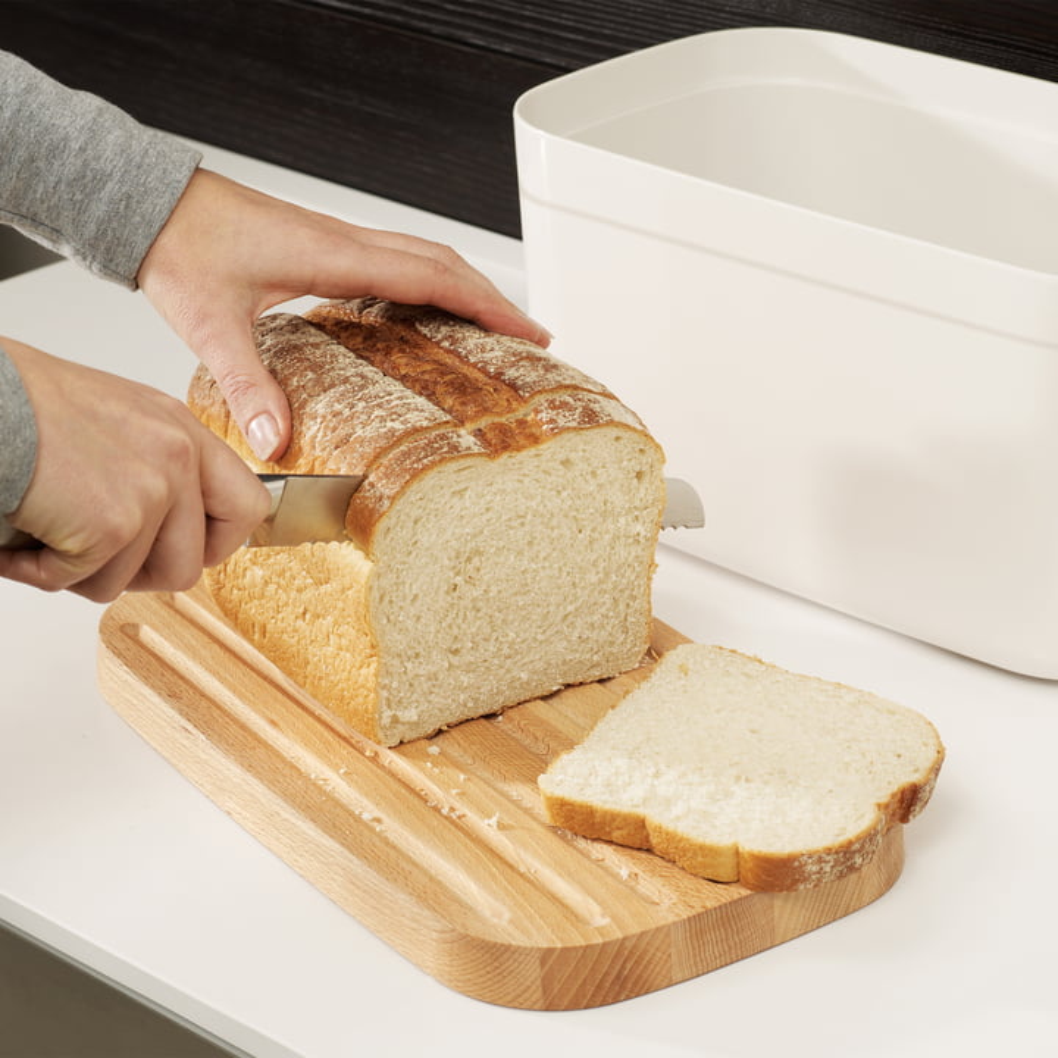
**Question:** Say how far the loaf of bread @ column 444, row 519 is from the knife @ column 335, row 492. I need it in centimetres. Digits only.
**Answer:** 4.7

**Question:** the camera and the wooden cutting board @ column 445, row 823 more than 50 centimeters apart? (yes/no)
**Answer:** Yes.

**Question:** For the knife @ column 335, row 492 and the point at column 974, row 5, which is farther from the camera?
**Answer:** point at column 974, row 5

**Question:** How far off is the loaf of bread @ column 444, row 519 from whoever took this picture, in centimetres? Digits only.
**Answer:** 97.4

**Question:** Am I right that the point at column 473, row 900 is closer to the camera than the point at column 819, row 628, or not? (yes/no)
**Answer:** Yes.

